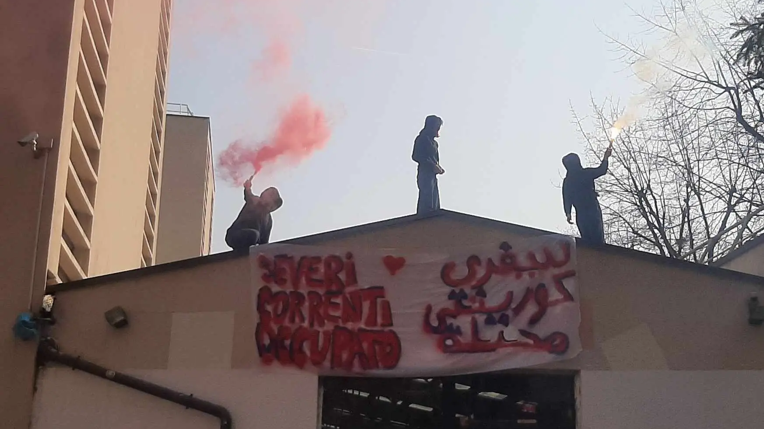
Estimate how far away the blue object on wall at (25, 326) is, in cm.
868.0
